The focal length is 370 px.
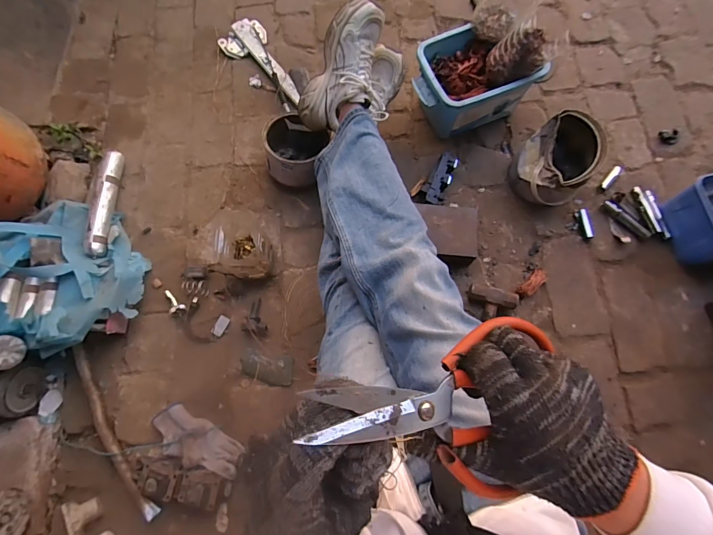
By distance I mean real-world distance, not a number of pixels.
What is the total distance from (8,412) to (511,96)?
1.267m

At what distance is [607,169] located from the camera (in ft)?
2.812

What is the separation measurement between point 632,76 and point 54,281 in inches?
55.98

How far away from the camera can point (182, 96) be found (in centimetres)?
98.3

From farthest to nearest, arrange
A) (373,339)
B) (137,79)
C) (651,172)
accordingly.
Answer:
(137,79) → (651,172) → (373,339)

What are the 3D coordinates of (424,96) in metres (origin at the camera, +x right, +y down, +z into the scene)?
(0.152, -0.381, 0.822)

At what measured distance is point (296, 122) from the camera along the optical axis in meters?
0.844

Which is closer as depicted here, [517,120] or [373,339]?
[373,339]

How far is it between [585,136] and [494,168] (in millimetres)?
196

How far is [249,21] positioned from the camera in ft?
3.281

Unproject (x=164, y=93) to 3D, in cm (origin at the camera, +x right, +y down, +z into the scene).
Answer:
(-51.6, -46.6, 99.1)

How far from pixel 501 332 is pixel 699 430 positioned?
33.06 inches

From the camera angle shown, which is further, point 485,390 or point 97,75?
point 97,75

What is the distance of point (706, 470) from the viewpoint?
0.775 metres

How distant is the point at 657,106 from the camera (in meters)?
0.867

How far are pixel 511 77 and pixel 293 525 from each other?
859 millimetres

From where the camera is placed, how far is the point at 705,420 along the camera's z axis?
75.5 cm

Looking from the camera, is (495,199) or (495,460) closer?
(495,460)

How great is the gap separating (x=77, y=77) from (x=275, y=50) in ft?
1.797

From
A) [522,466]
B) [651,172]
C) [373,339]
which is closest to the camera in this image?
[522,466]

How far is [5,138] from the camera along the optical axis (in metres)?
0.780

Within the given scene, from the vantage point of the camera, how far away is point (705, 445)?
76.3 cm

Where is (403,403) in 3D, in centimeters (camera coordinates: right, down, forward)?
(3.0, 8.7, 23.8)
